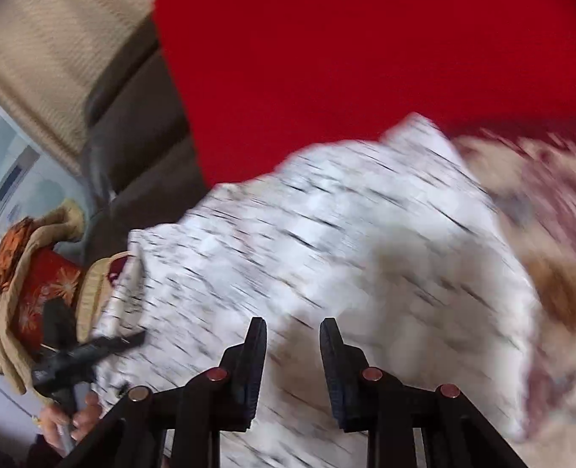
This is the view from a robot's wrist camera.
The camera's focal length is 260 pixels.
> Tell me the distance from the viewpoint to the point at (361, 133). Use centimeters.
34.5 centimeters
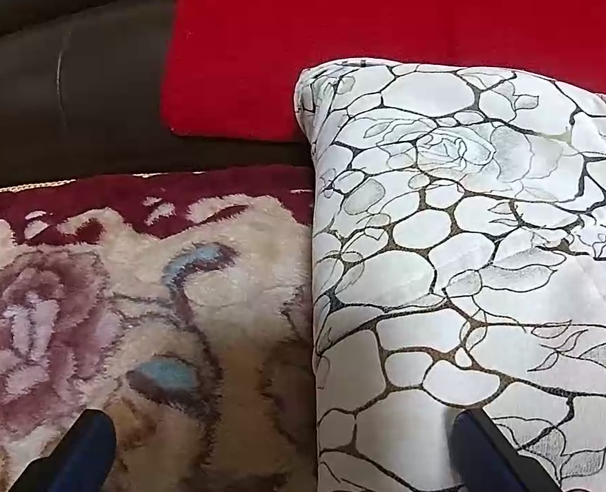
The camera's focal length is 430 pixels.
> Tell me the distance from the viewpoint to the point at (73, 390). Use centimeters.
17.6 centimeters
